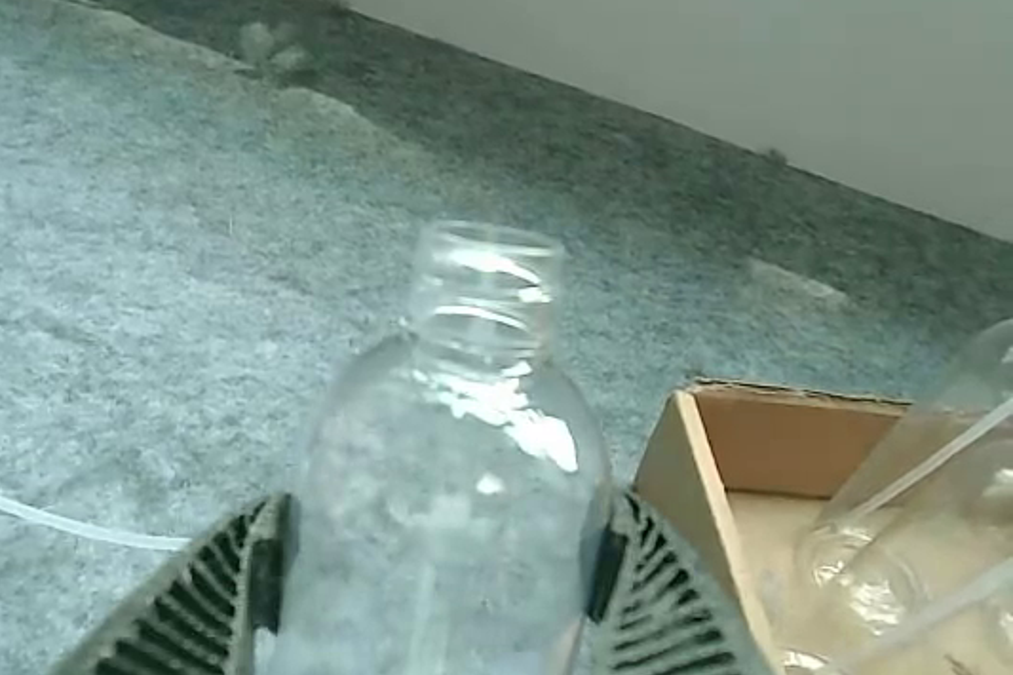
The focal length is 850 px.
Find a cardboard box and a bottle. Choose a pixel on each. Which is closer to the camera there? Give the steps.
Cardboard box: at (744, 461), depth ≈ 25.5 cm
Bottle: at (457, 482), depth ≈ 11.5 cm
Depths: 11.5 < 25.5
Closer: bottle
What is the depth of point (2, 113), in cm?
35.0
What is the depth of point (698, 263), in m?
0.354
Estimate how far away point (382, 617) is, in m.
0.118
